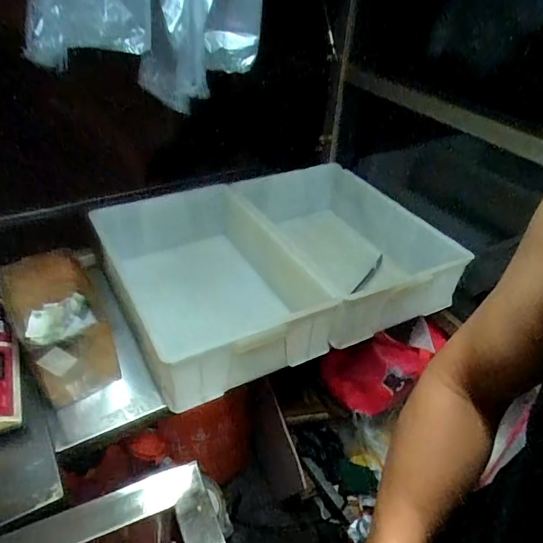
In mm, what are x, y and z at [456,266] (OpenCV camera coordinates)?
(377, -10, 926)

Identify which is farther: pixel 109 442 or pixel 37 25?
pixel 109 442

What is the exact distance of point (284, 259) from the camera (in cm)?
105.7

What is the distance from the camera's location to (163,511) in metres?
0.636

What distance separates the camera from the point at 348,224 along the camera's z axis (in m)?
1.111

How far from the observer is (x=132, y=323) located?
3.131 ft

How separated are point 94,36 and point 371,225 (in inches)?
27.30

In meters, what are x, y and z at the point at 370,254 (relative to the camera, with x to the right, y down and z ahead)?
(0.232, -0.040, 1.060)

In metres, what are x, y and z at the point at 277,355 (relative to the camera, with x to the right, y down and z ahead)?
(0.010, 0.150, 0.813)

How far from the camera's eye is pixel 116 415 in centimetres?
75.9

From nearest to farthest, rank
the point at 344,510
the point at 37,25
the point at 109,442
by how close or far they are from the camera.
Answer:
the point at 37,25, the point at 109,442, the point at 344,510

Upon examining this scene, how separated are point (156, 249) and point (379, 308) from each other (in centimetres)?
51.3

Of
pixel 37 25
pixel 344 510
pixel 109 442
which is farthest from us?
pixel 344 510

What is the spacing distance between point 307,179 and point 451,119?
376 mm

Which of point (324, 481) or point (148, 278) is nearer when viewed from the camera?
point (148, 278)

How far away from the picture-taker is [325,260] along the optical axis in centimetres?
106.1

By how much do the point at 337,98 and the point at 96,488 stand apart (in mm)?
995

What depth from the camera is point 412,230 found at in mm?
1064

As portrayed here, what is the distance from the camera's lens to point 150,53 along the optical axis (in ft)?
2.628

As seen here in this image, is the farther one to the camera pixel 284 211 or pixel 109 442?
pixel 284 211

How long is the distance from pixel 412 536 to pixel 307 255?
71.7 centimetres

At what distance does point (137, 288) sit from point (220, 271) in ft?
0.604

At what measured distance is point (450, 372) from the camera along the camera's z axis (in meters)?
0.419
